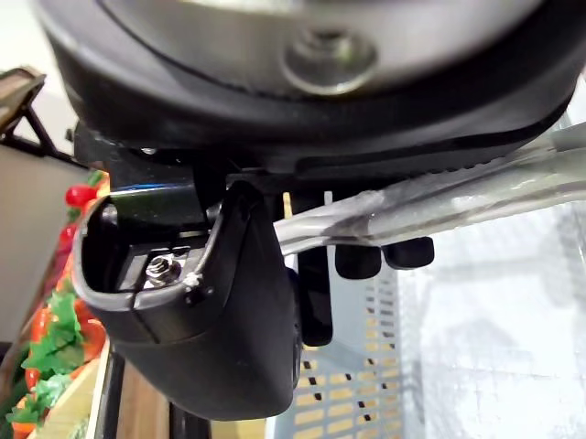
Could you estimate how far point (188, 305) is from the camera (inches)? Round it. Answer in JSON.

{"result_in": 2}

Is point (291, 372) nearer to the point the photo was taken from than point (504, 120)? Answer in JSON.

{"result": false}

does point (503, 179) sit further than 6 in away from the lens
Answer in JSON.

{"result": false}

From the camera, how far is point (397, 145) (inches)? Round it. Answer in JSON.

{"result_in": 2}

Guess how far point (281, 319) is from the lens. In inches, please. Round it. Answer in JSON.

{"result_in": 3}

